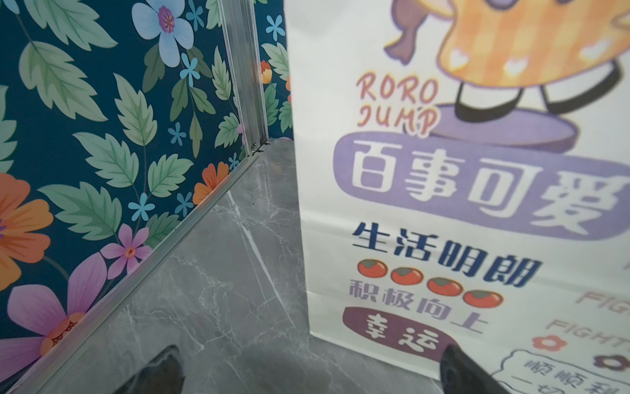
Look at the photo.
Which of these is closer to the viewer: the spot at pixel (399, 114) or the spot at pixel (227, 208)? the spot at pixel (399, 114)
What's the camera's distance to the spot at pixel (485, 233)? about 0.093 meters
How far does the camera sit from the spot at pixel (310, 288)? about 0.157 meters
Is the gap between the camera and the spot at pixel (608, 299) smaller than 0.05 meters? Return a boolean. false
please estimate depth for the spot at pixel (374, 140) about 0.091 meters
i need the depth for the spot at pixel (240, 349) about 0.187 meters
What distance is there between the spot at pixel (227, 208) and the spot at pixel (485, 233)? about 0.280 meters
